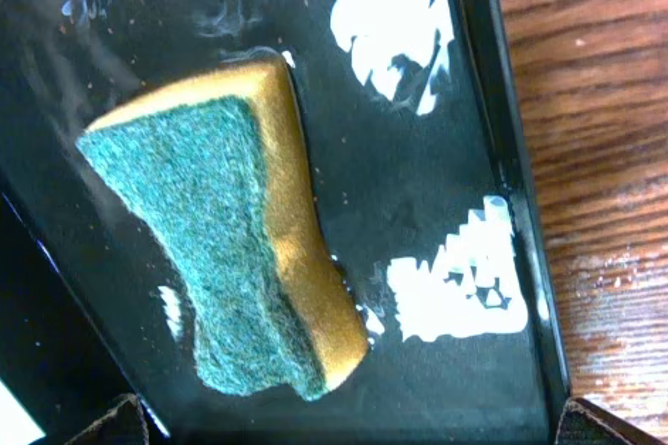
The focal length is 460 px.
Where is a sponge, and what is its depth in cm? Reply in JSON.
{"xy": [197, 150], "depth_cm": 10.8}
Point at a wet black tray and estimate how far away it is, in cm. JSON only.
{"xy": [448, 403], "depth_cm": 16.2}
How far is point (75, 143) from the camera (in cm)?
15.1
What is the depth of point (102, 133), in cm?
11.4
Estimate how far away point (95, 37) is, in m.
0.131
